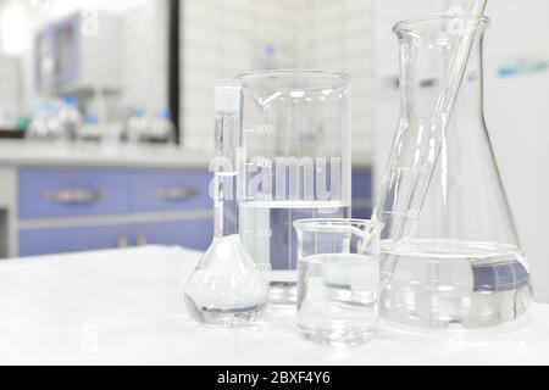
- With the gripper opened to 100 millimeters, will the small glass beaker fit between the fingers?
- yes
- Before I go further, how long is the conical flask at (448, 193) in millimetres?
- 184 millimeters
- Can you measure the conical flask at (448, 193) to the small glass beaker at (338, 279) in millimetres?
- 94 millimeters
